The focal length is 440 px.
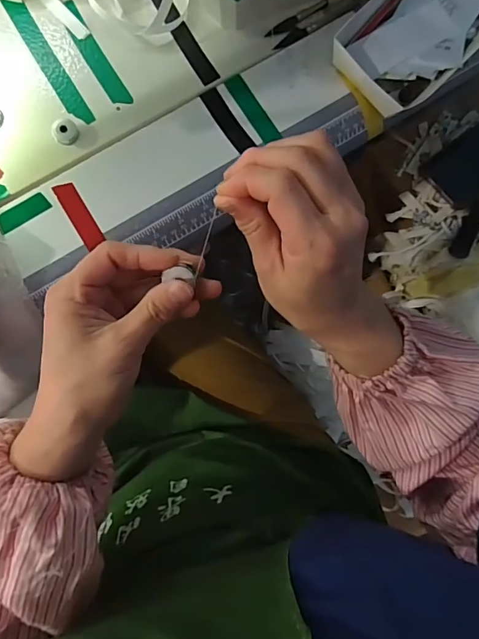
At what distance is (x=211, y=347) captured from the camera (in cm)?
55.6

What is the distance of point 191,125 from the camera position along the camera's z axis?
382mm

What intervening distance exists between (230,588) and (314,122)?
0.366m

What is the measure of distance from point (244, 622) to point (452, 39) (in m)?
0.484

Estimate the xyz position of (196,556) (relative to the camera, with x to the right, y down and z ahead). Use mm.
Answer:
(-32, 165, 328)

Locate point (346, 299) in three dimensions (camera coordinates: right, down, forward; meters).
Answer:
(0.060, -0.013, 0.253)

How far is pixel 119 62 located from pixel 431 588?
0.442 meters

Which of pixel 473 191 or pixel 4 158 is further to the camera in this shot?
pixel 473 191

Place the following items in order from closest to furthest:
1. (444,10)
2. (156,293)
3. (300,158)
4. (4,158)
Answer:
1. (300,158)
2. (156,293)
3. (4,158)
4. (444,10)

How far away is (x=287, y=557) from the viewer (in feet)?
0.928

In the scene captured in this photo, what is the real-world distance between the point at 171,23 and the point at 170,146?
0.385 ft

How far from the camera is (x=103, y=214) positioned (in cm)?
36.9

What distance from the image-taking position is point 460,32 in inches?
15.69

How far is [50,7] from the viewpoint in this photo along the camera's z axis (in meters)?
0.370

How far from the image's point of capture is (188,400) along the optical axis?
539 millimetres

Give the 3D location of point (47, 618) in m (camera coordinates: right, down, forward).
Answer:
(-0.107, 0.164, 0.256)

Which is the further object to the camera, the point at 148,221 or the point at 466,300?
the point at 466,300

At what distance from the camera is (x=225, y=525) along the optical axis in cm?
35.8

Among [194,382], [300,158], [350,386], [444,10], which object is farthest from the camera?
[194,382]

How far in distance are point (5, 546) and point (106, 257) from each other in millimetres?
161

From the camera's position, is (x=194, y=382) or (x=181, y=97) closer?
(x=181, y=97)

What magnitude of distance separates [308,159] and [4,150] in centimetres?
28.5

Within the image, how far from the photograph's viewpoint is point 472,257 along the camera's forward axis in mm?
591
